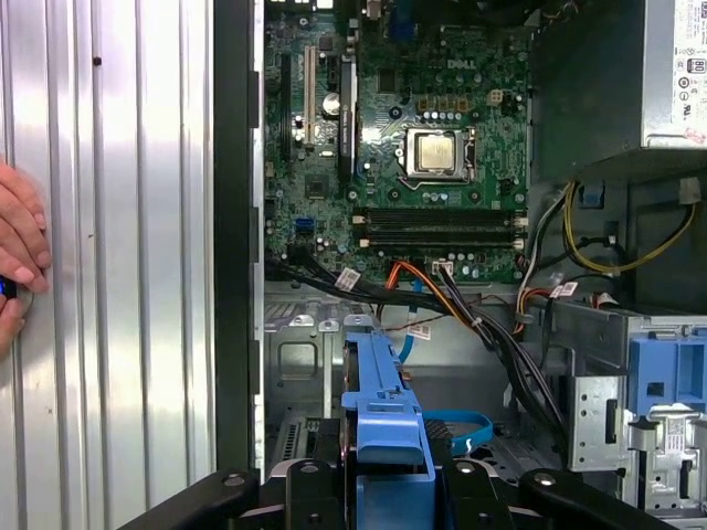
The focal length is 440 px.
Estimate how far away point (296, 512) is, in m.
0.093
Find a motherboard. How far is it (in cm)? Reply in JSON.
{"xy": [396, 146], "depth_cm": 40.4}
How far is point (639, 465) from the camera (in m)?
0.278
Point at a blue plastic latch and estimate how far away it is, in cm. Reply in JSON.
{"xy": [666, 369], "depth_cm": 26.4}
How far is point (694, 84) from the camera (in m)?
0.270
